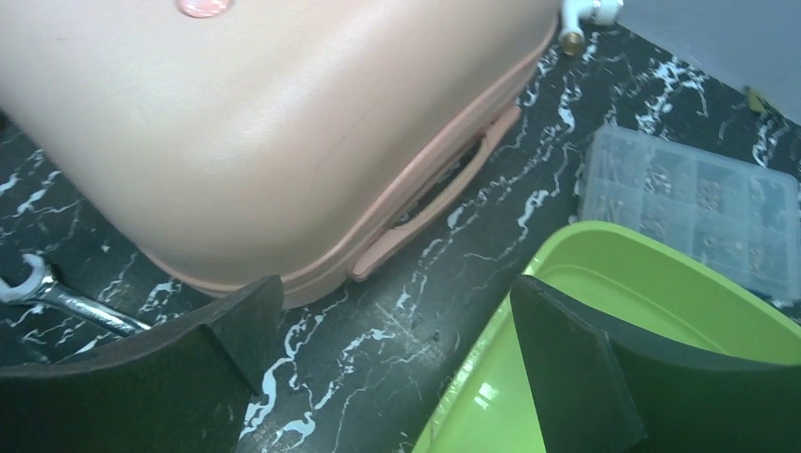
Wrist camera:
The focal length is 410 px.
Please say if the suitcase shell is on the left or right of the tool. Left
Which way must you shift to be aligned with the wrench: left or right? Left
